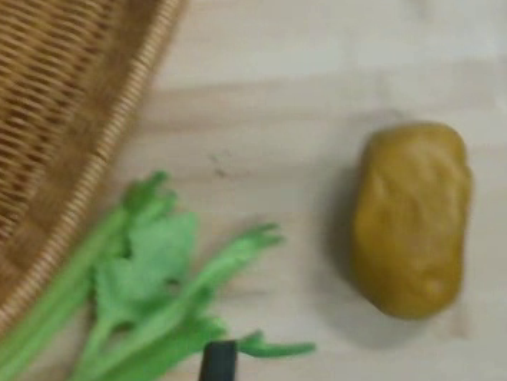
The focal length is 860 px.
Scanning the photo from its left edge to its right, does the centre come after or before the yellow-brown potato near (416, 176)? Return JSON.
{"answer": "before"}
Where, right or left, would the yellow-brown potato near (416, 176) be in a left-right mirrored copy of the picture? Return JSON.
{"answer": "left"}
